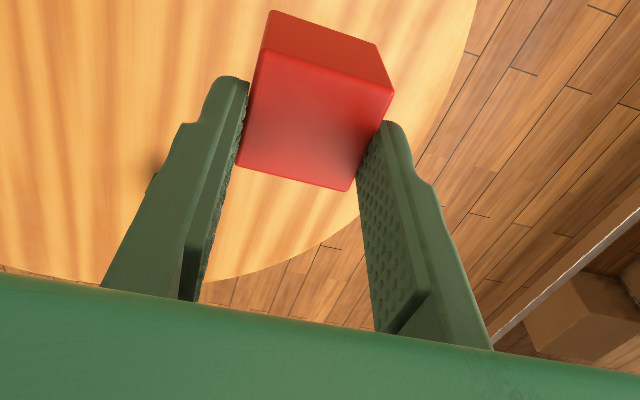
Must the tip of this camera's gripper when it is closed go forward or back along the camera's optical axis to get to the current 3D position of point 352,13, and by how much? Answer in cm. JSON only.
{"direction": "forward", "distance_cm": 23.7}

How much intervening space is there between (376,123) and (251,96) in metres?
0.039

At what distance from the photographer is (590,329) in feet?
4.917

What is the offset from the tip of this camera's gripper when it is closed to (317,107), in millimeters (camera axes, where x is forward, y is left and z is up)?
(-23, -4, -4)

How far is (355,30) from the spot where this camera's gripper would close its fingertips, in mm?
285

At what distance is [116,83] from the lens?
16.68 inches

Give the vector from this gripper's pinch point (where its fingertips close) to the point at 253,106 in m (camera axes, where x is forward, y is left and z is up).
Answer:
(-0.024, 0.015, -0.004)

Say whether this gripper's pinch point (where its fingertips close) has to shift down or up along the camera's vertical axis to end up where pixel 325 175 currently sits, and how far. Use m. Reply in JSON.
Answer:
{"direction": "down", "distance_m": 0.024}

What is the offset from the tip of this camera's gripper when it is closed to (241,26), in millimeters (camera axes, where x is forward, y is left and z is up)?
(244, 73, 139)

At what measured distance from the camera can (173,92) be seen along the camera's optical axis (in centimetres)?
43.1

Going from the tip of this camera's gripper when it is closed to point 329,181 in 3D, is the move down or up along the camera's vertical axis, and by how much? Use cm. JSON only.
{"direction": "down", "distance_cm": 2.6}

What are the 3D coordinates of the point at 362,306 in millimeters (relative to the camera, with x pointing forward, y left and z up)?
(1766, -191, -480)

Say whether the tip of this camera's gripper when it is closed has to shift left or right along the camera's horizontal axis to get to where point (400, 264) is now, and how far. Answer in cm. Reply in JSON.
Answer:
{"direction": "right", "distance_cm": 2.3}

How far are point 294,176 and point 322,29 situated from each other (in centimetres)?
5.3

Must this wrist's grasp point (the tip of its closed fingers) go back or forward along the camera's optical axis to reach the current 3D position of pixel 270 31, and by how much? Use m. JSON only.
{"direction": "back", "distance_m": 0.023}

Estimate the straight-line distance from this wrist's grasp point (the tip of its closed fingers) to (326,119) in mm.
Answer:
23

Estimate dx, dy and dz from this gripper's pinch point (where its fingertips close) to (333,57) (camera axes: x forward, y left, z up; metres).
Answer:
(-0.022, -0.009, 0.012)

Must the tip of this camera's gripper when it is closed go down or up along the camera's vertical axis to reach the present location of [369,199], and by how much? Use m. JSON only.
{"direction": "down", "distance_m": 0.032}

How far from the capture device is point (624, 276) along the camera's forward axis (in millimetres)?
1594

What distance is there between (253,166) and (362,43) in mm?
60
